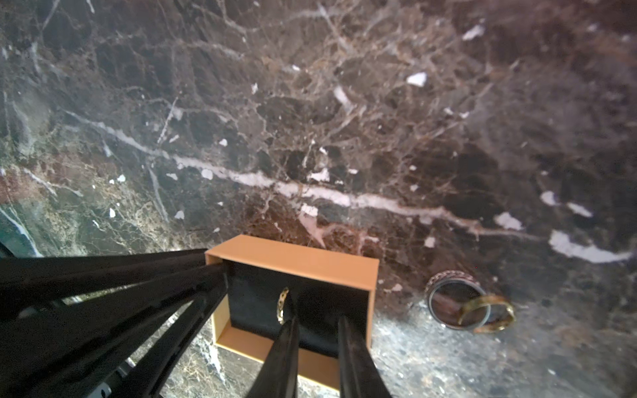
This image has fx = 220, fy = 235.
Query: What distance lies between the marble at pixel column 197, row 122 and the tips of the gripper?
Result: That's about 116 mm.
